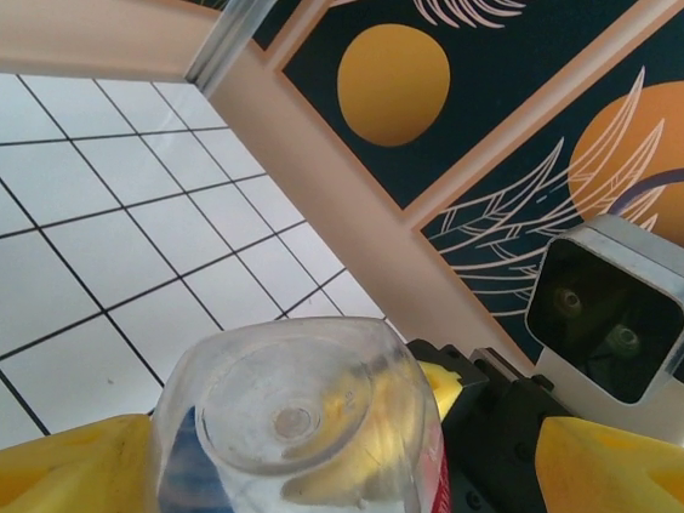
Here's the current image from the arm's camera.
How far is it from pixel column 598, row 239 over to pixel column 107, row 283?
A) 43.6 cm B) 94.4 cm C) 443.9 cm D) 204.8 cm
=> A) 43.6 cm
Give me the depth of pixel column 609, row 284.
A) 41.1 cm B) 13.4 cm C) 23.5 cm D) 72.0 cm
=> B) 13.4 cm
Depth estimate for pixel column 107, row 283, please.
A) 45.4 cm B) 24.8 cm C) 83.2 cm
=> A) 45.4 cm
Which object lies further away from the lens, pixel column 45, row 147 or pixel column 523, row 167?
A) pixel column 45, row 147 B) pixel column 523, row 167
=> B) pixel column 523, row 167
Nearer to camera: pixel column 26, row 126, or pixel column 598, row 239?
A) pixel column 598, row 239 B) pixel column 26, row 126
=> A) pixel column 598, row 239
Distance from pixel column 39, row 174 to pixel column 45, row 147?
A) 4.2 cm B) 2.6 cm C) 1.6 cm
=> A) 4.2 cm
What is the true 3D distance from pixel column 523, row 167 to pixel column 609, row 284?
A) 59.8 cm B) 128.8 cm
=> A) 59.8 cm
How far back from the lens is pixel column 39, row 174?
A) 89.6 cm B) 25.4 cm C) 13.5 cm D) 47.7 cm
=> D) 47.7 cm
